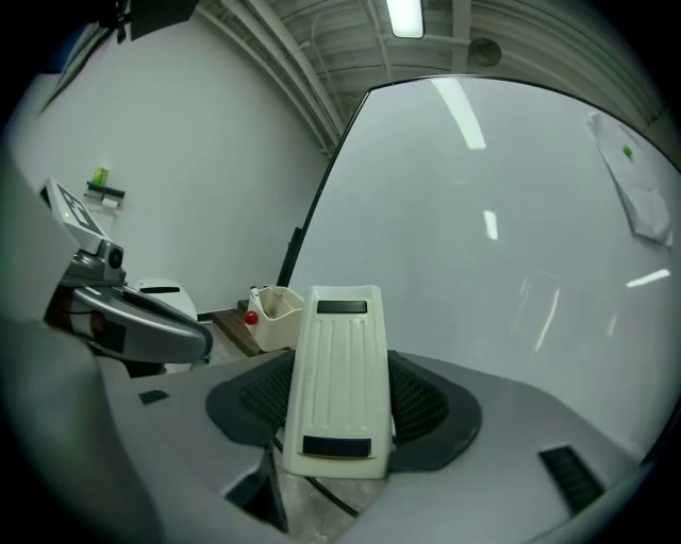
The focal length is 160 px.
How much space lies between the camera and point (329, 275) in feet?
1.164

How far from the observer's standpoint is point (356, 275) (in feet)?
1.033

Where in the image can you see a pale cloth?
[645,207]

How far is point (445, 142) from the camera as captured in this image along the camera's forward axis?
0.776ft

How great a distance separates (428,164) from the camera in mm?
255

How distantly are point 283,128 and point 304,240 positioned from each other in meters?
1.989

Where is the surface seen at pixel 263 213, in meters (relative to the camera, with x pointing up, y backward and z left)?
(0.698, -1.747, 0.928)

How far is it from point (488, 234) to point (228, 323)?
204.2 cm

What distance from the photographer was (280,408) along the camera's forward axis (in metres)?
0.066

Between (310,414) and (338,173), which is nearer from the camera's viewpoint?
(310,414)

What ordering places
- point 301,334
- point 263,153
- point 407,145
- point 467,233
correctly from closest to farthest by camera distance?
point 301,334 → point 467,233 → point 407,145 → point 263,153

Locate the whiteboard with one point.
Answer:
(512, 245)

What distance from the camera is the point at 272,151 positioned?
59.07 inches

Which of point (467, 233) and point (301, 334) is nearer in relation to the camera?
point (301, 334)

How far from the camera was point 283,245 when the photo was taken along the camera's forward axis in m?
2.235

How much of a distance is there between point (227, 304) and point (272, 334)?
1.881 meters

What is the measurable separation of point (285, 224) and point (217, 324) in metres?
1.520

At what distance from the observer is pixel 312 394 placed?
0.070 meters

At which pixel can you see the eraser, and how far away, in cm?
(338, 361), 8.1 cm

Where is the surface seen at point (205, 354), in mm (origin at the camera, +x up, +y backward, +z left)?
(-60, -88, 98)
